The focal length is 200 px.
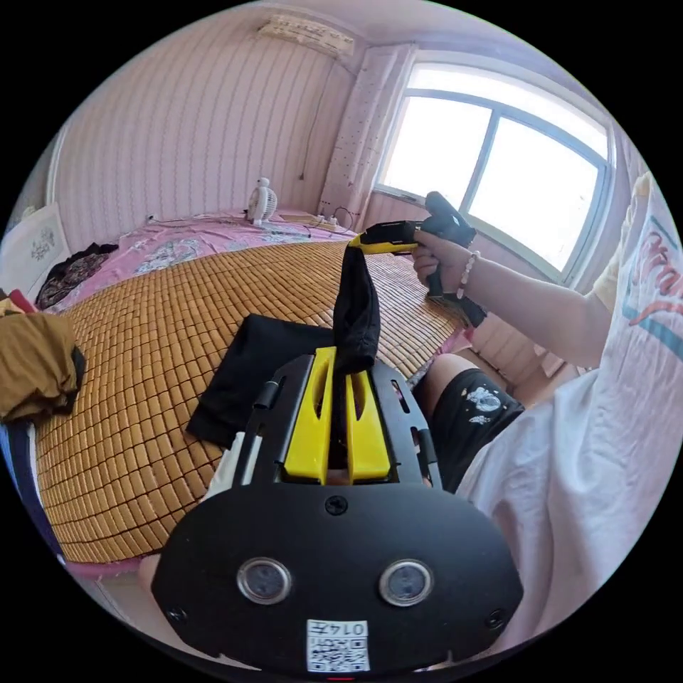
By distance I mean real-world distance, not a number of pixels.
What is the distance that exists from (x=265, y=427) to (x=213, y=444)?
25.7 centimetres

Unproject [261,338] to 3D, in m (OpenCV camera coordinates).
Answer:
(-0.178, -0.021, 0.404)

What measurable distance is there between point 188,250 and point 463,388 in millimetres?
1112

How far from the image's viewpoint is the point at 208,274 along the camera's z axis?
21.60 inches

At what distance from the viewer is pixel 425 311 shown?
2.214ft

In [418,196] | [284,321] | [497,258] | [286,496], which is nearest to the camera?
[286,496]

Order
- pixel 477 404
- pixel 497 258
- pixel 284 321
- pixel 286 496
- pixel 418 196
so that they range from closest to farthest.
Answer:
pixel 286 496 → pixel 477 404 → pixel 284 321 → pixel 497 258 → pixel 418 196

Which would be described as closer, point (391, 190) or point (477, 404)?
point (477, 404)

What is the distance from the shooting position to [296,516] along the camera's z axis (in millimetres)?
42

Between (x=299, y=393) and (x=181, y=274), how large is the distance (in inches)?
29.47

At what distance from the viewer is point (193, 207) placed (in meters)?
1.095

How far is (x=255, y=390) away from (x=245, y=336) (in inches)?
5.62

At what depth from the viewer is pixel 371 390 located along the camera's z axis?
0.302ft

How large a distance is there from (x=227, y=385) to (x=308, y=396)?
289 mm

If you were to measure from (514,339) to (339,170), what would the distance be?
7.295 ft

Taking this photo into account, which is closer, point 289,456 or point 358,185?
point 289,456

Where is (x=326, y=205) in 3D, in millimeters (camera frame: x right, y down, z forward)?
(-195, -1539, 1834)

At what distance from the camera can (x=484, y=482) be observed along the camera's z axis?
17.6 centimetres

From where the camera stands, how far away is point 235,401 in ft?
0.949

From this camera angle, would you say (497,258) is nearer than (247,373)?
No

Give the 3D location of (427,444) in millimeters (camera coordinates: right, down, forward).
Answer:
(32, 38, 69)

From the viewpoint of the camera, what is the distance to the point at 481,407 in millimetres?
293

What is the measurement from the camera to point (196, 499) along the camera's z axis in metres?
0.175
